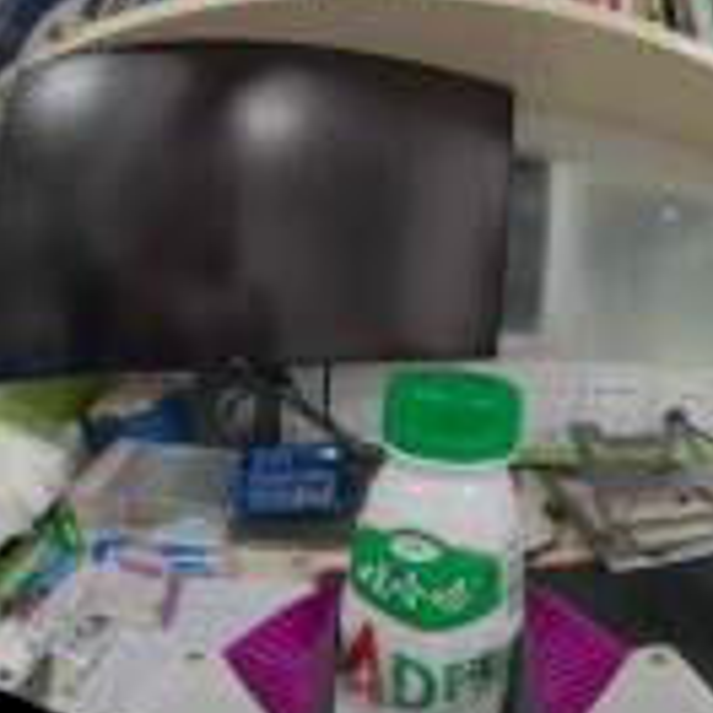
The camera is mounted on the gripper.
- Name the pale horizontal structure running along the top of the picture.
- a shelf
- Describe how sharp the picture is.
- The whole picture is soft and blurry, with little fine detail.
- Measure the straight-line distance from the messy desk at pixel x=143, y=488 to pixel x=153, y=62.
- 0.401 meters
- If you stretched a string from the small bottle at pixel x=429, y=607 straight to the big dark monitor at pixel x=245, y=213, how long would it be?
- 0.396 meters
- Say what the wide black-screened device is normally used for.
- displaying a computer's output
